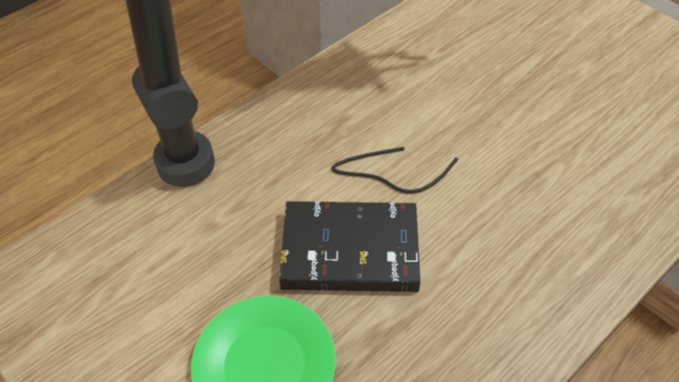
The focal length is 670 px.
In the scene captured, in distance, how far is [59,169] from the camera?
1988 mm

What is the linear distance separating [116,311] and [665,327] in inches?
54.75

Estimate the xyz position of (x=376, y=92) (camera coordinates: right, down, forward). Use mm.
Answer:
(58, -154, 1052)

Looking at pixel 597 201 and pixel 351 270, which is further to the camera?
pixel 597 201

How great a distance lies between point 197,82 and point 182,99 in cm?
142.6

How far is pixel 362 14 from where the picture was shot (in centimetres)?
193.9

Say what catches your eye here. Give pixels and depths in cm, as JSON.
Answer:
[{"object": "book", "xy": [350, 246], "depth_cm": 85.2}]

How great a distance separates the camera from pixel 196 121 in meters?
2.098

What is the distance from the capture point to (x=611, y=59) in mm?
1093

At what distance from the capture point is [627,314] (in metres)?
0.823

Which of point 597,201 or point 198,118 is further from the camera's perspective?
point 198,118

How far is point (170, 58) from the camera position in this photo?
2.580 ft

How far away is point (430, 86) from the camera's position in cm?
105.9

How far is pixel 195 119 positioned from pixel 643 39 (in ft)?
4.504

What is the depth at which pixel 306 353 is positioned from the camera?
788 mm

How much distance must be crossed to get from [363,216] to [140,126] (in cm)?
139.3

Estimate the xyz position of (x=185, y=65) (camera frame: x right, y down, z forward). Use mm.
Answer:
(-518, -421, 2252)
